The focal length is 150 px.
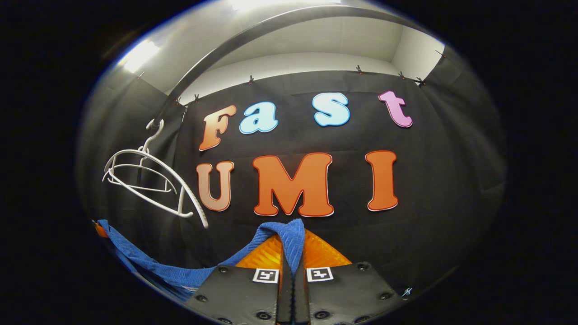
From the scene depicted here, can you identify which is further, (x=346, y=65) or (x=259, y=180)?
(x=346, y=65)

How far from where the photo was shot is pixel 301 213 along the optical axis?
1.992ft

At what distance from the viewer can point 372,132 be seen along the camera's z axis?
61.0cm

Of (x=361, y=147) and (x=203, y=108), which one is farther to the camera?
(x=203, y=108)

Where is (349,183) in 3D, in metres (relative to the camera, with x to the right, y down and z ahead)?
(0.257, 0.086, 0.586)

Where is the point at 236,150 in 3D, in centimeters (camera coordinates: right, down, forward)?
(-30.7, -9.7, 78.3)

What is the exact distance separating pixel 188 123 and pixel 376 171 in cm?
143.9

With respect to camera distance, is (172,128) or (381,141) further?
(172,128)

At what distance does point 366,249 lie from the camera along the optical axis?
0.489 metres

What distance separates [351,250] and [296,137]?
0.673 metres

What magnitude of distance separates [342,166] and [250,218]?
20.75 inches

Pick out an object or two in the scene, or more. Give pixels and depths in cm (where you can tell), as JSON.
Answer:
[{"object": "blue garment", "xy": [289, 237], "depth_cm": 11.0}, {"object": "rail", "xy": [253, 34]}, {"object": "white hangers", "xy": [149, 180]}]

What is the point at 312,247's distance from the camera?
0.101 meters

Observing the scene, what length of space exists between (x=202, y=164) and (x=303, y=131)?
69.0 centimetres

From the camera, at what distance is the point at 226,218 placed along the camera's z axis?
0.696 metres

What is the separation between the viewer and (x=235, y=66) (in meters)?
1.508

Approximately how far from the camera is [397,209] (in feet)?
1.634

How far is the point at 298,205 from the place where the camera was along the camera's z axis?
623mm
